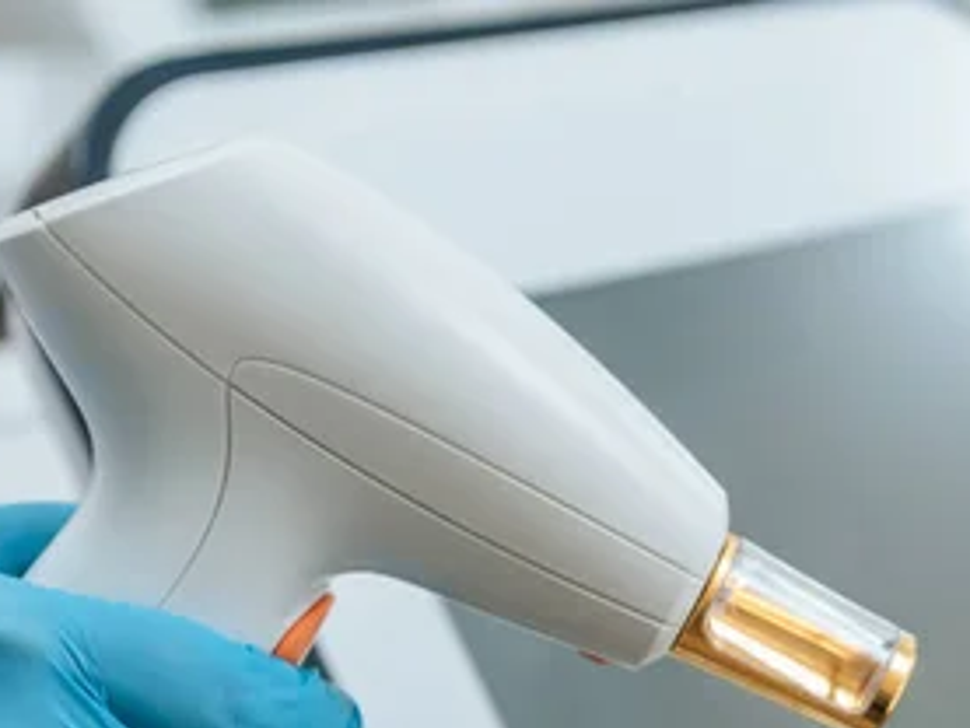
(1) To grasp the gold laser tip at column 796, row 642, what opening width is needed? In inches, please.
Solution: Around 1.2in across.
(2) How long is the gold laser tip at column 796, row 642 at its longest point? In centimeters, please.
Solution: My estimate is 5.4cm.
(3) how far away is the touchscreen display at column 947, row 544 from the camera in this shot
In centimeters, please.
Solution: Roughly 105.6cm.
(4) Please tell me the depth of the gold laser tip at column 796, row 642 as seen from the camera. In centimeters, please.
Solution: Its depth is about 77.8cm.
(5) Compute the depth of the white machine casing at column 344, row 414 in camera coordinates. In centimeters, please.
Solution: Close to 76.0cm.
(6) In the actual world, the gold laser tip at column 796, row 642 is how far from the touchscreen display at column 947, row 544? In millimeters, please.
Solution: About 289mm, straight-line.
